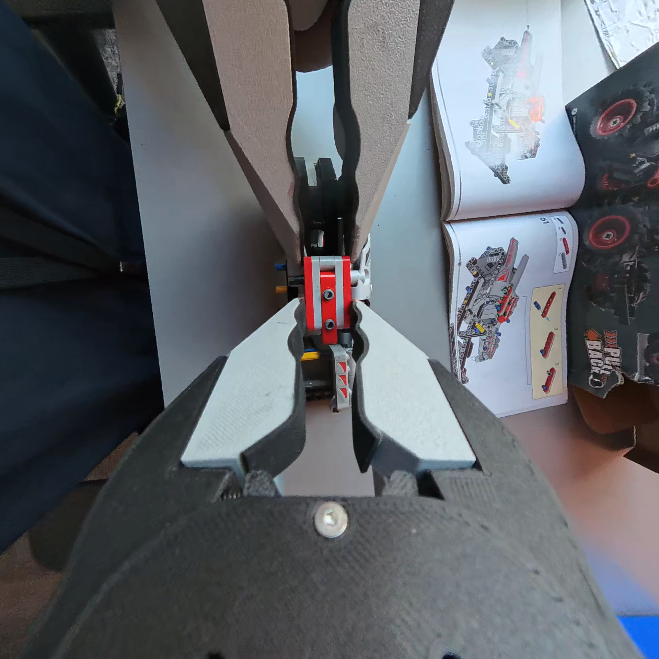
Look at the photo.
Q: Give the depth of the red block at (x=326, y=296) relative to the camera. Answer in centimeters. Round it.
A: 14 cm.
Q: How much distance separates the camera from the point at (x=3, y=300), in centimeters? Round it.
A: 16 cm.
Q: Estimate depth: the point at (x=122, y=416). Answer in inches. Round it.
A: 9 in.
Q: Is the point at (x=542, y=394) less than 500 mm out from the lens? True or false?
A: True.
